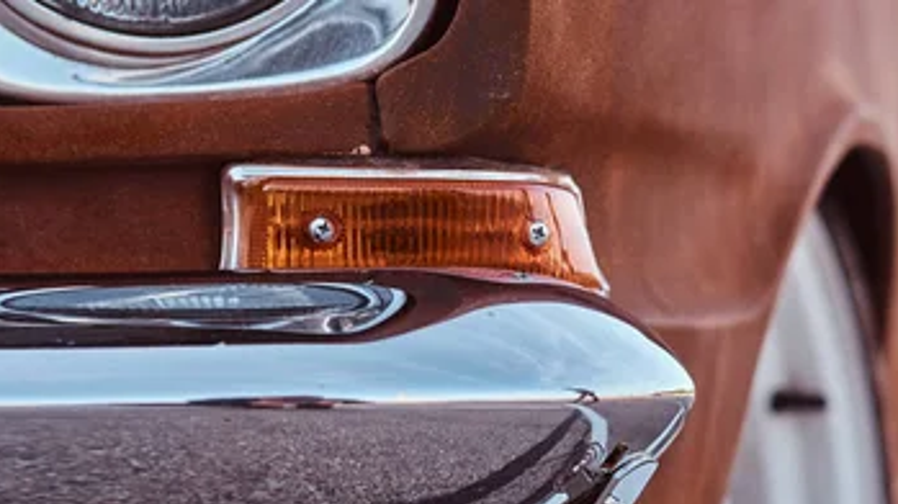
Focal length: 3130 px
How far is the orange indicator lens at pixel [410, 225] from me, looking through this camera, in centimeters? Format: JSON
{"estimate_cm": 127.8}
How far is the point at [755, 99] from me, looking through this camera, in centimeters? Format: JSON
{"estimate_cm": 145.9}
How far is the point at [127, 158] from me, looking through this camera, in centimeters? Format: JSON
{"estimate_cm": 127.5}
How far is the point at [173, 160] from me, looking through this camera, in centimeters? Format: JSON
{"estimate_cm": 127.7}
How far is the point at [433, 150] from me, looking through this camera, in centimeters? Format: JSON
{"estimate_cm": 128.8}
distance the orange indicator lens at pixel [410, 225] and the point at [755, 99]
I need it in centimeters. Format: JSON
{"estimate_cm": 24.9}
